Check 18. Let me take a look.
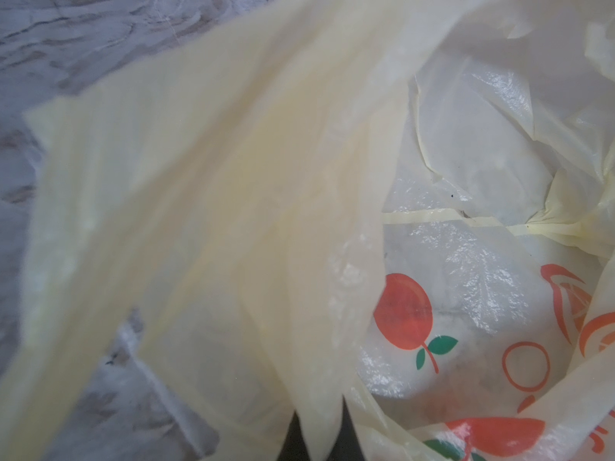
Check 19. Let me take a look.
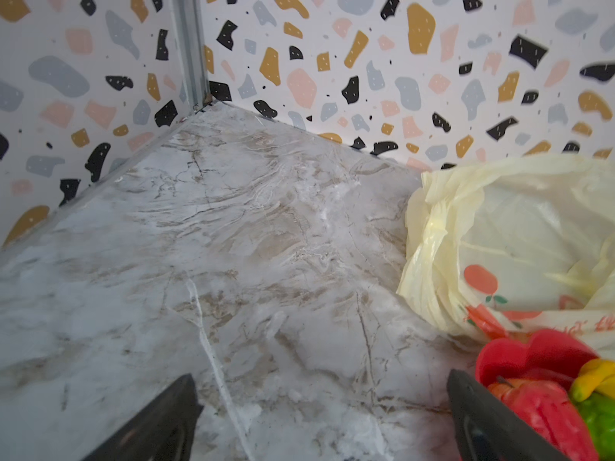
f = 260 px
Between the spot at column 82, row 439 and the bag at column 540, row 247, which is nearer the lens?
spot at column 82, row 439
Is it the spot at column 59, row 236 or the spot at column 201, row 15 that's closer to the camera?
spot at column 59, row 236
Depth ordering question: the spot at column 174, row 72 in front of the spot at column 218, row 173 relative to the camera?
no
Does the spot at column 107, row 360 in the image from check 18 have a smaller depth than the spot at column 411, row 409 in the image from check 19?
yes
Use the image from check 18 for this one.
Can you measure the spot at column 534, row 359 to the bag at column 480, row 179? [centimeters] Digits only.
12.3
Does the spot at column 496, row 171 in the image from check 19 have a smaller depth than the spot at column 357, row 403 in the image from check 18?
no
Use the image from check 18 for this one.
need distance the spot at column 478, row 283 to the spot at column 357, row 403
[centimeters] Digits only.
11.3
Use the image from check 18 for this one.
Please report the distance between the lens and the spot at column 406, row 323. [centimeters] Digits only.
15.4
